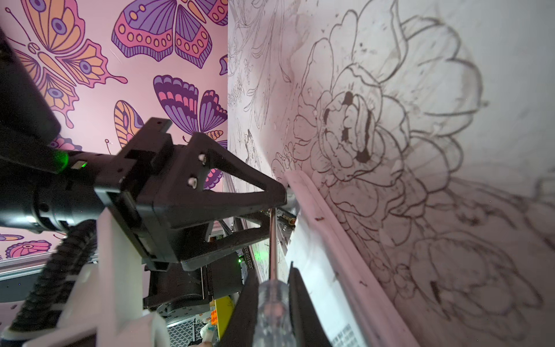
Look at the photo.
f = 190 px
the surface at x=52, y=171 depth (millimetres): 123
depth reading for the surface at x=420, y=149 (millimetres): 70
d(the surface at x=52, y=171, the surface at x=118, y=197) (millimetres): 60
the surface at x=318, y=318 range from camera (millimetres): 62
the surface at x=118, y=197 distance to camera (millimetres): 105
camera depth of the surface at x=398, y=21 (millimetres): 74
